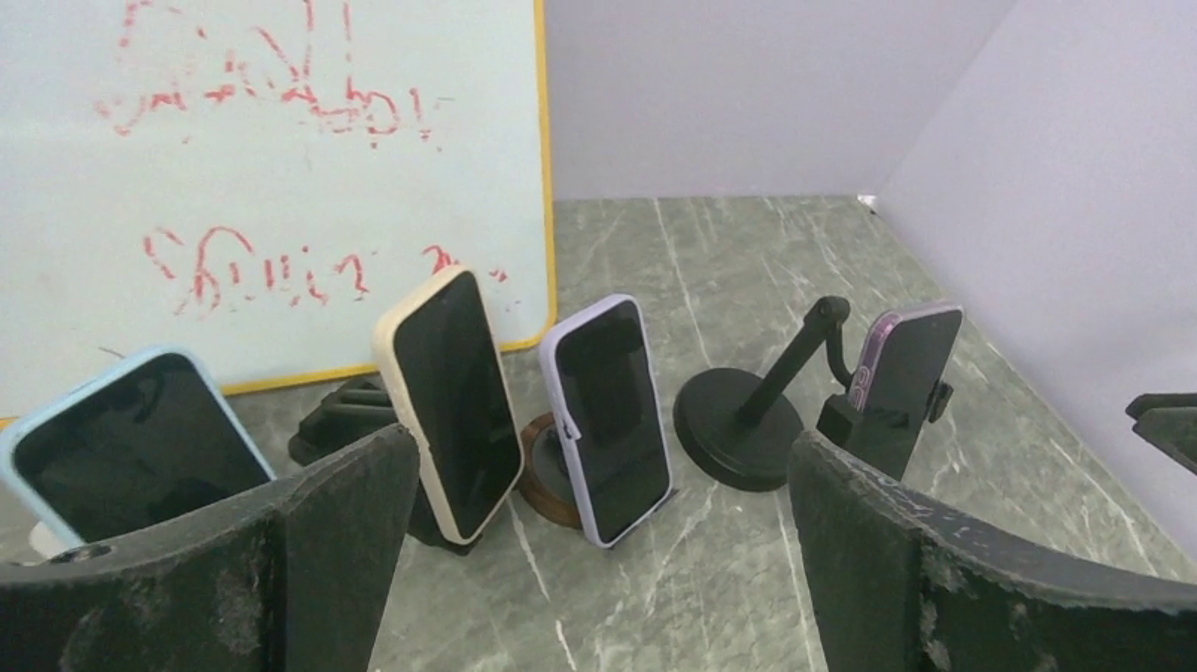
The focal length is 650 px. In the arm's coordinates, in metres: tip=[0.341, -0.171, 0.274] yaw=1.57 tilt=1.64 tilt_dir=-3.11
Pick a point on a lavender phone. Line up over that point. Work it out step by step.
Lavender phone: at (608, 419)
Going straight down, the gripper lands: below the image
Error right in the image ~ 0.050 m
Error up in the image ~ 0.151 m
Image right, in the arm's axes = (cos(yaw), sin(yaw)) = (cos(1.57), sin(1.57)) = (0.001, 1.000)
Image up, in the arm's axes = (-sin(yaw), cos(yaw)) = (-1.000, 0.001)
Move = error right * image right + error up * image up = 0.050 * (0.001, 1.000) + 0.151 * (-1.000, 0.001) = (-0.151, 0.050) m
New position = tip + move = (0.341, -0.171) + (-0.151, 0.050) = (0.190, -0.121) m
Length of the move = sqrt((-0.151)**2 + 0.050**2) = 0.159 m
Already lined up (within 0.02 m)? 0.159 >= 0.02, so no
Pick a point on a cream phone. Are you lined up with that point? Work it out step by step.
Cream phone: at (450, 403)
Going straight down, the gripper lands: below the image
Error right in the image ~ -0.041 m
Error up in the image ~ 0.125 m
Image right, in the arm's axes = (cos(yaw), sin(yaw)) = (cos(1.57), sin(1.57)) = (0.001, 1.000)
Image up, in the arm's axes = (-sin(yaw), cos(yaw)) = (-1.000, 0.001)
Move = error right * image right + error up * image up = -0.041 * (0.001, 1.000) + 0.125 * (-1.000, 0.001) = (-0.125, -0.041) m
New position = tip + move = (0.341, -0.171) + (-0.125, -0.041) = (0.216, -0.212) m
Length of the move = sqrt((-0.125)**2 + (-0.041)**2) = 0.132 m
Lined up (within 0.02 m)? 0.132 >= 0.02, so no
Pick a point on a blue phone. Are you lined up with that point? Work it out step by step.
Blue phone: at (130, 449)
Going straight down, the gripper lands: below the image
Error right in the image ~ -0.158 m
Error up in the image ~ 0.058 m
Image right, in the arm's axes = (cos(yaw), sin(yaw)) = (cos(1.57), sin(1.57)) = (0.001, 1.000)
Image up, in the arm's axes = (-sin(yaw), cos(yaw)) = (-1.000, 0.001)
Move = error right * image right + error up * image up = -0.158 * (0.001, 1.000) + 0.058 * (-1.000, 0.001) = (-0.058, -0.158) m
New position = tip + move = (0.341, -0.171) + (-0.058, -0.158) = (0.283, -0.329) m
Length of the move = sqrt((-0.058)**2 + (-0.158)**2) = 0.168 m
Lined up (within 0.02 m)? 0.168 >= 0.02, so no
